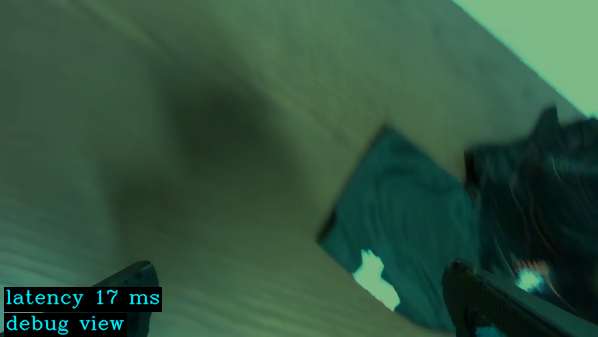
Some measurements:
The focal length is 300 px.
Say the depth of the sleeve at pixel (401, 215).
12.7 in from the camera.

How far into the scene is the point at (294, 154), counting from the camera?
The depth is 10.8 in.

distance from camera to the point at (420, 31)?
Its depth is about 16.6 in.

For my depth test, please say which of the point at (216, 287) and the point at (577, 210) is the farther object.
the point at (577, 210)

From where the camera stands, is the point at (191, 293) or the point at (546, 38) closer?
The point at (191, 293) is the nearer one.

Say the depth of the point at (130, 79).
It's roughly 8.6 in from the lens.

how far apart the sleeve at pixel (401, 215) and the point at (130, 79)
Estimated: 11.0 in.

